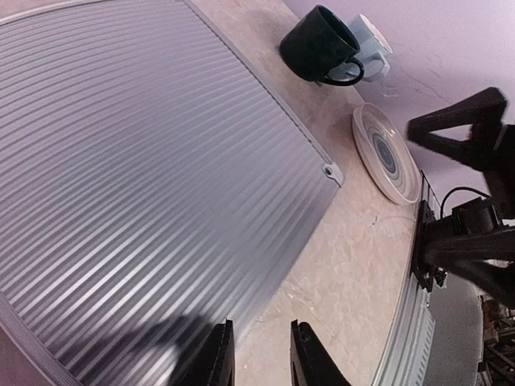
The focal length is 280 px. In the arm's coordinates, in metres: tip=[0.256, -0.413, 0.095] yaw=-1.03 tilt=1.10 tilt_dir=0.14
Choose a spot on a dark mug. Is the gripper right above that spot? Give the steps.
Dark mug: pixel (320, 43)
Where the gripper would land: (227, 334)
Error right in the image ≈ 0.120 m
Error up in the image ≈ 0.328 m
Image right, in the arm's axes = (cos(yaw), sin(yaw)) = (cos(-1.03), sin(-1.03)) = (0.515, -0.857)
Image up, in the arm's axes = (-sin(yaw), cos(yaw)) = (0.857, 0.515)
Move = error right × image right + error up × image up = 0.120 × (0.515, -0.857) + 0.328 × (0.857, 0.515) = (0.343, 0.066) m
Target = tip + move = (0.256, -0.413) + (0.343, 0.066) = (0.599, -0.347) m
Distance to move = √(0.343² + 0.066²) = 0.349 m
Lined up (within 0.02 m)? 0.349 ≥ 0.02, so no
